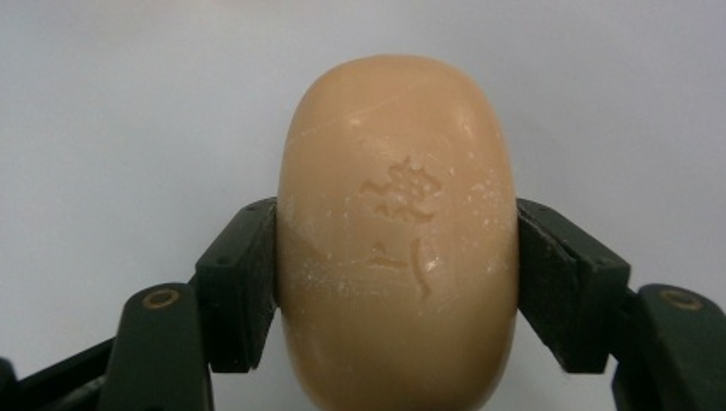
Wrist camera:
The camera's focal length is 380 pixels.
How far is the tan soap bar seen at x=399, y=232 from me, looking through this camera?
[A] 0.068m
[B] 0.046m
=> A
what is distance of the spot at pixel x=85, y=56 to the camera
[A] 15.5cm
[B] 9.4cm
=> A
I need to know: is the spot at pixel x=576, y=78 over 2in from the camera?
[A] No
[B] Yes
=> B
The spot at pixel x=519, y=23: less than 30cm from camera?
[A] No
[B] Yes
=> B
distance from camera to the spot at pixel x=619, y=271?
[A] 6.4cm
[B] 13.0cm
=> A
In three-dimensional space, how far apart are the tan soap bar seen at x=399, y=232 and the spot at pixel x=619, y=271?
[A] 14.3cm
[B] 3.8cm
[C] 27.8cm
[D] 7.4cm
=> B
